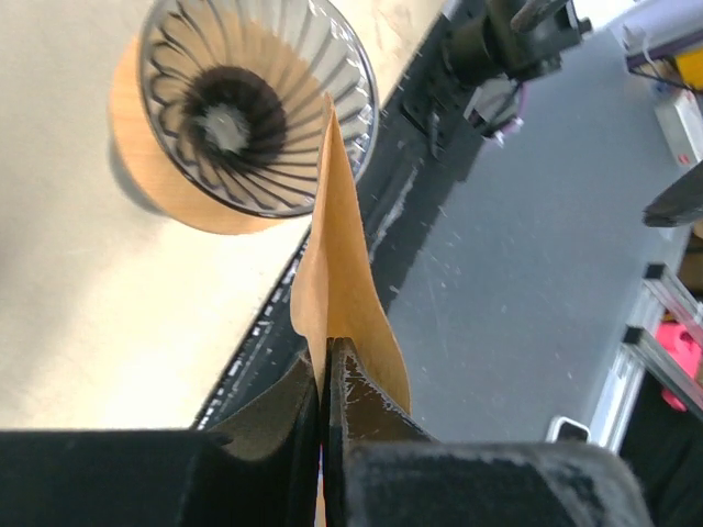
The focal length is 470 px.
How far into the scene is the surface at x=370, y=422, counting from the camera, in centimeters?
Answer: 8.4 centimeters from the camera.
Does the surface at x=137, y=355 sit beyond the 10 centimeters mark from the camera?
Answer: Yes
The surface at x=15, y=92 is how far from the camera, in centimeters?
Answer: Around 32.0 centimeters.
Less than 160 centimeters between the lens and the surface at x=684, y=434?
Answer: Yes
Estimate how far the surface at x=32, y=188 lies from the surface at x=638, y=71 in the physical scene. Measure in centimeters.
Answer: I get 79.5 centimeters.
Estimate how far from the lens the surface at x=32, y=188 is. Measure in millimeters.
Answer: Looks like 325 millimeters.
